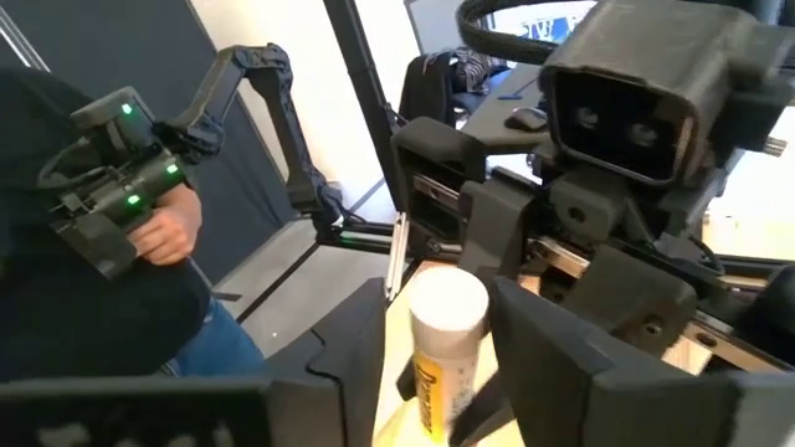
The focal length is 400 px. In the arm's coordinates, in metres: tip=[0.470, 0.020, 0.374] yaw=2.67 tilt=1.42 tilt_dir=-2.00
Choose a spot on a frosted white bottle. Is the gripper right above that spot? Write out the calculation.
Frosted white bottle: pixel (449, 293)
Where the gripper would land: (444, 292)
Gap right in the image ≈ 0.001 m
Gap up in the image ≈ -0.005 m
Image right, in the arm's axes = (cos(yaw), sin(yaw)) = (cos(2.67), sin(2.67)) = (-0.891, 0.454)
Image up, in the arm's axes = (-sin(yaw), cos(yaw)) = (-0.454, -0.891)
Move = gap right · image right + gap up · image up = 0.001 · (-0.891, 0.454) + (-0.005) · (-0.454, -0.891) = (0.001, 0.005) m
Target = tip + move = (0.470, 0.020) + (0.001, 0.005) = (0.471, 0.025) m
Distance to move = √(0.001² + 0.005²) = 0.005 m
Lined up (within 0.02 m)? 0.005 < 0.02, so yes
